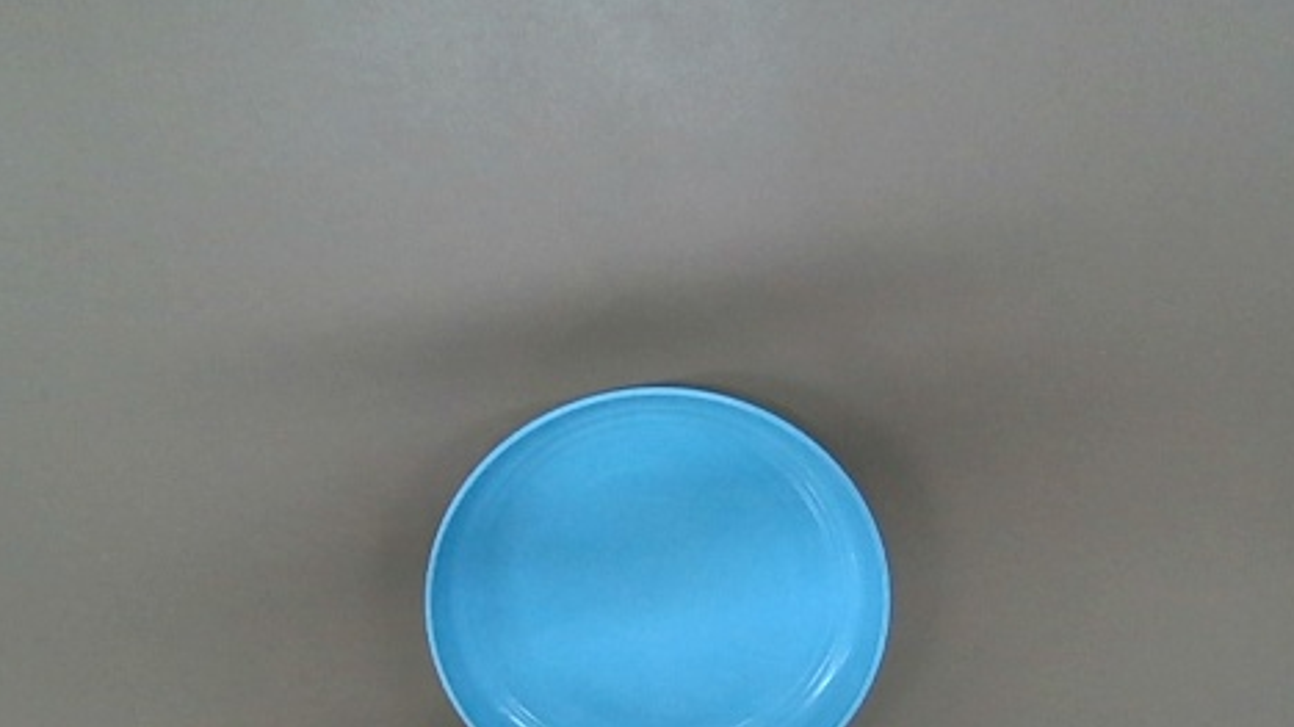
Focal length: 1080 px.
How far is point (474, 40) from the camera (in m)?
0.418
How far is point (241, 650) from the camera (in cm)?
48.2
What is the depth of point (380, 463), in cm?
46.1
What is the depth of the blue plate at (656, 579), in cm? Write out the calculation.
Real size ≈ 19.7 cm
Edges: (427, 601), (888, 601)
Apparent size = 888 - 427 = 461 px
Depth = focal length · real size / apparent size = 1080 · 19.7 / 461 = 46.2 cm
